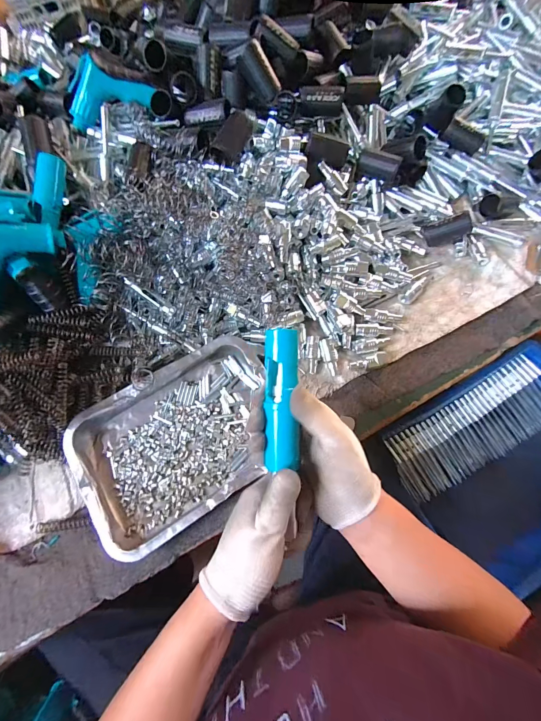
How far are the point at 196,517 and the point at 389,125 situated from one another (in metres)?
0.657

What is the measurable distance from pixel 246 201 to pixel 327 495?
381 mm

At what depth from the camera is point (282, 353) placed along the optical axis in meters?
0.267

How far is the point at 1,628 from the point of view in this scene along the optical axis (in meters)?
0.343

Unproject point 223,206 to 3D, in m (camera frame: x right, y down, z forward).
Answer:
(-0.065, -0.214, 0.430)

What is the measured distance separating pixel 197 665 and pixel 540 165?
29.54 inches

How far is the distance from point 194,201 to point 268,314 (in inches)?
7.26

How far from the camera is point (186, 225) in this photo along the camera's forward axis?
0.428 m

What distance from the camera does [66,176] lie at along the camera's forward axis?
0.419 m

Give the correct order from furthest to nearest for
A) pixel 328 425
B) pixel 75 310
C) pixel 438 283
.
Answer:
pixel 438 283 → pixel 75 310 → pixel 328 425

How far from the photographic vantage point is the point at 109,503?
37.3cm

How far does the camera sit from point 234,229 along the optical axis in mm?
433

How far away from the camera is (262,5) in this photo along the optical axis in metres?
0.455

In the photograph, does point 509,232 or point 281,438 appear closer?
point 281,438

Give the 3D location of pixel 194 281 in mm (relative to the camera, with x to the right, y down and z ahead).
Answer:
(-107, -112, 440)

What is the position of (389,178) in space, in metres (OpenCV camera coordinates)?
(0.175, -0.268, 0.458)

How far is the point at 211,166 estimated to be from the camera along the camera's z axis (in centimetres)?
41.5

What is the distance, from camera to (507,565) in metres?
0.483

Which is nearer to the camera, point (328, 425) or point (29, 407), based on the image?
point (328, 425)

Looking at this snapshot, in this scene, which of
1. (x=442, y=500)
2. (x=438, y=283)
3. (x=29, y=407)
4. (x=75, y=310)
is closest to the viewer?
(x=29, y=407)

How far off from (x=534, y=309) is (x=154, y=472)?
56.6 centimetres

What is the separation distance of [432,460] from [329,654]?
45.3cm
